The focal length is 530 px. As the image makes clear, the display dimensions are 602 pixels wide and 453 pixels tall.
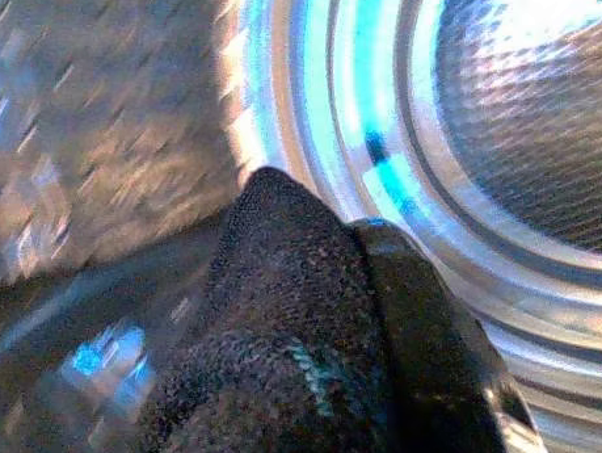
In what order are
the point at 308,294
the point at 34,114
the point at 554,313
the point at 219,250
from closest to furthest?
1. the point at 308,294
2. the point at 219,250
3. the point at 34,114
4. the point at 554,313

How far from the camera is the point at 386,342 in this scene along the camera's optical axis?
0.060m

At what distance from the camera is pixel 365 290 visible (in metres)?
0.065

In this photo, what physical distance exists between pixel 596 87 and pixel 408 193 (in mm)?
164

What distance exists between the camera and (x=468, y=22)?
464 millimetres

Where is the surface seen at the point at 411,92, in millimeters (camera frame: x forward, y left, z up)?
(489, -98, 119)

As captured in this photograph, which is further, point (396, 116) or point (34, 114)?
point (396, 116)

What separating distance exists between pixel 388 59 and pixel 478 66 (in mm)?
75

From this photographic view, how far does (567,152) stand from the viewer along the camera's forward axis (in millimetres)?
446

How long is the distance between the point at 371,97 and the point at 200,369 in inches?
18.03

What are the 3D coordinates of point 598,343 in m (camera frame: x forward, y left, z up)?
(0.441, -0.240, -0.095)

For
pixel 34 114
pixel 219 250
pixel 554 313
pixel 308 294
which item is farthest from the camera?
pixel 554 313

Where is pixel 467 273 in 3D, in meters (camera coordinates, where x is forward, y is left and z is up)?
(0.484, -0.148, -0.043)

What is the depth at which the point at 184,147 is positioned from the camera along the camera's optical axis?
448mm

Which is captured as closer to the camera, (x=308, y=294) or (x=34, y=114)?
(x=308, y=294)

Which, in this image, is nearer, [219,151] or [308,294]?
[308,294]

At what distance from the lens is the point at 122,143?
1.305 feet

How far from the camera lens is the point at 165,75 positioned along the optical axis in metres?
0.425

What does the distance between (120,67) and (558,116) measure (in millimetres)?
347

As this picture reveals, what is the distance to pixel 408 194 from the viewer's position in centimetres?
49.6

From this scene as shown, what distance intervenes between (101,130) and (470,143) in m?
0.313

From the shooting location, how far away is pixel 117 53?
0.386 meters

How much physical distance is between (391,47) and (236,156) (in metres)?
0.167
